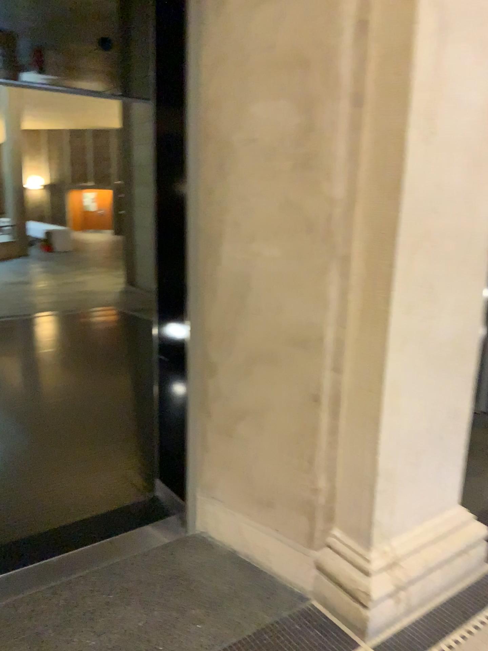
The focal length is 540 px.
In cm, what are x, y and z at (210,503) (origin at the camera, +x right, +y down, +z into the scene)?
(-14, 80, 235)

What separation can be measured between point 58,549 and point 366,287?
167 centimetres

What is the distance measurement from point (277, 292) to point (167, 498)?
1.29 metres

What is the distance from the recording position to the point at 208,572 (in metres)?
2.17

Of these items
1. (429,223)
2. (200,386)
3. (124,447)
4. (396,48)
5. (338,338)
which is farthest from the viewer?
(124,447)

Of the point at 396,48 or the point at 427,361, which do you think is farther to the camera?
the point at 427,361

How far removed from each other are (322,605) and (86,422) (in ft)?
7.22

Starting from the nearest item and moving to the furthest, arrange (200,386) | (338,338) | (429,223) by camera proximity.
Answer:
(429,223) < (338,338) < (200,386)

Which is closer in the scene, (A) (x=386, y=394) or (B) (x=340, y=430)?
(A) (x=386, y=394)

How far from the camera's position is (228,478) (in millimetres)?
2264

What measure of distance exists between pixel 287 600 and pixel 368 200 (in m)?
1.49

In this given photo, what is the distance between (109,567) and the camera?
2195 millimetres

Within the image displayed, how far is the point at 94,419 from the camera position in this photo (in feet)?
12.3

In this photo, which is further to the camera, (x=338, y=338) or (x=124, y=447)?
(x=124, y=447)

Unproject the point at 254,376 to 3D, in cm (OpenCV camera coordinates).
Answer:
(4, 22, 209)

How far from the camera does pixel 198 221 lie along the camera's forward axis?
211 centimetres

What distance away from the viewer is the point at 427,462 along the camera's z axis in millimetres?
2049

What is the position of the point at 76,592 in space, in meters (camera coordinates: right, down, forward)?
(-0.63, 1.03, 2.05)

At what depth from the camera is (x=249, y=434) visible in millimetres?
2152

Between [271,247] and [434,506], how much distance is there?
3.93 feet

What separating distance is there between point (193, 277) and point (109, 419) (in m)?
1.97

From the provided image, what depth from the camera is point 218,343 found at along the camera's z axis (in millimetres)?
2172

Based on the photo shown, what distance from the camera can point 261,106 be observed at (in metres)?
1.88
